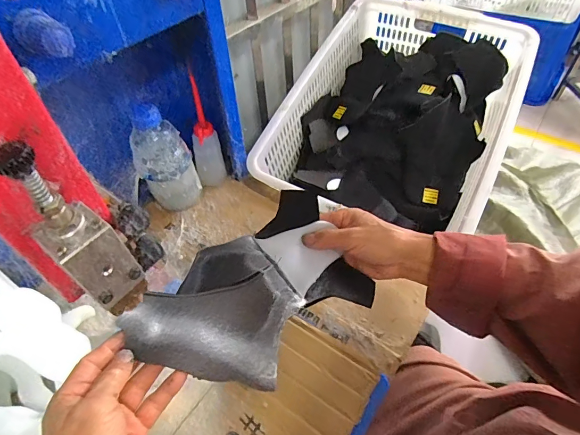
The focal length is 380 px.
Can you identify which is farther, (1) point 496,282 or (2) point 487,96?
(2) point 487,96

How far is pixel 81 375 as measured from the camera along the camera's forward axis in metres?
0.305

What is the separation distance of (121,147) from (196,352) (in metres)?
0.386

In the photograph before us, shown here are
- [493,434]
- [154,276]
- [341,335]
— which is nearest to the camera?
[493,434]

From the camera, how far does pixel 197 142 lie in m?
0.634

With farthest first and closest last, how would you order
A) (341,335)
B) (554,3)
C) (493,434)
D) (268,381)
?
(554,3) → (341,335) → (493,434) → (268,381)

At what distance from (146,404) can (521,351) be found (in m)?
0.380

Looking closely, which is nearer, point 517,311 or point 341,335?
point 517,311

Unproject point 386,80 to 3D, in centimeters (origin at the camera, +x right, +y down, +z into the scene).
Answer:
(21.6, -30.7, 84.6)

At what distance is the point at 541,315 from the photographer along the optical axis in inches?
14.49

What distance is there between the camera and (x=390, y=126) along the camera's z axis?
0.820 m

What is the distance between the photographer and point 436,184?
79.8 centimetres

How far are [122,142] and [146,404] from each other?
1.356 feet

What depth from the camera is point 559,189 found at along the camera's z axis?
36.14 inches

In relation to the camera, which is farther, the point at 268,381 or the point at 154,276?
the point at 154,276

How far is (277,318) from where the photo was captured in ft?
1.262

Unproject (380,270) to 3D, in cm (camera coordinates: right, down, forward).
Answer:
(10.1, 6.0, 42.2)

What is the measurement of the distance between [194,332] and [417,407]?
331 mm

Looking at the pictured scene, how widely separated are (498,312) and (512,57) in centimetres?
65.4

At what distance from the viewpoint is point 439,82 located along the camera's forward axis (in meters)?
0.814

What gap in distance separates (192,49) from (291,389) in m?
0.478

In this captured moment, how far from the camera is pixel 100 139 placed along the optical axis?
22.39 inches

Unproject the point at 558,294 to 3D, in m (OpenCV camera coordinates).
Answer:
(0.256, 0.073, 0.361)
